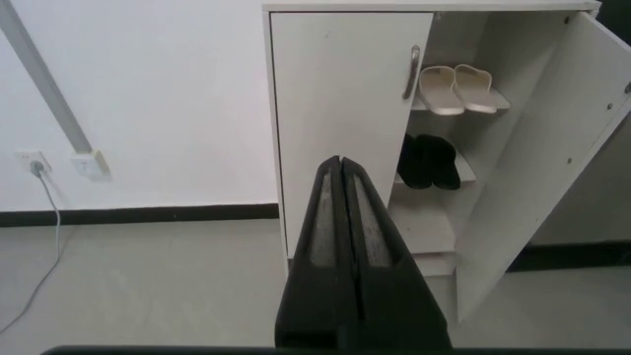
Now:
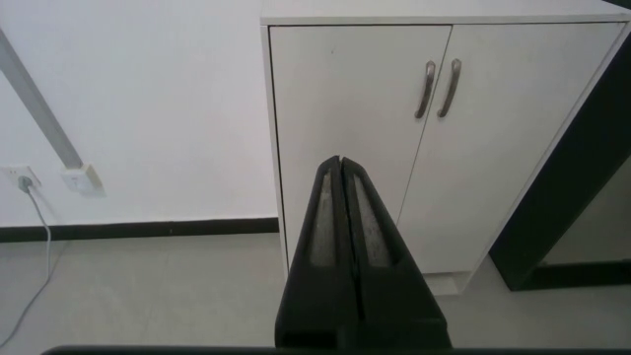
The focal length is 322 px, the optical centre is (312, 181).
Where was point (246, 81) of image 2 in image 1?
[248, 70]
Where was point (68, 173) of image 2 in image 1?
[78, 157]
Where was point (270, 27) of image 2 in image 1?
[271, 13]
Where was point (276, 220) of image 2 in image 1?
[276, 206]
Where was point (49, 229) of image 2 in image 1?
[59, 213]
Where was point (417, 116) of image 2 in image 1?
[404, 97]
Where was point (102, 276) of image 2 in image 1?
[109, 258]
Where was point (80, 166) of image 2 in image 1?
[89, 151]
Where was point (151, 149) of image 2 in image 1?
[157, 135]
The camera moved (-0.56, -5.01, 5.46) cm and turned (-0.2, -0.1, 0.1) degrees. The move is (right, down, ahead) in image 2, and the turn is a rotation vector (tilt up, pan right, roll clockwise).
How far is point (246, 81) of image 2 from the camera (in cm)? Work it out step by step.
Match in image 1: (248, 70)
Lens distortion: small
Corrected for the turn = (248, 70) rotated by (0.2, 0.1, -0.1) degrees = (248, 69)
Disparity in y = 69 - 81 = -12 px
Pixels from centre = 69 - 181 = -112 px
Depth = (focal length × move down - pixels from centre × move ahead) / disparity = (322 × (-5.01) - (-112) × 5.46) / (-12) = (-1613.22 - (-611.52)) / (-12) = -1001.7 / (-12) = 83.5 cm
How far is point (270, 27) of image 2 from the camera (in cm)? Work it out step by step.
Match in image 1: (271, 13)
Lens distortion: small
Corrected for the turn = (271, 13) rotated by (0.2, 0.1, -0.1) degrees = (271, 12)
Disparity in y = 12 - 27 = -15 px
Pixels from centre = 12 - 181 = -169 px
Depth = (focal length × move down - pixels from centre × move ahead) / disparity = (322 × (-5.01) - (-169) × 5.46) / (-15) = (-1613.22 - (-922.74)) / (-15) = -690.48 / (-15) = 46.0 cm
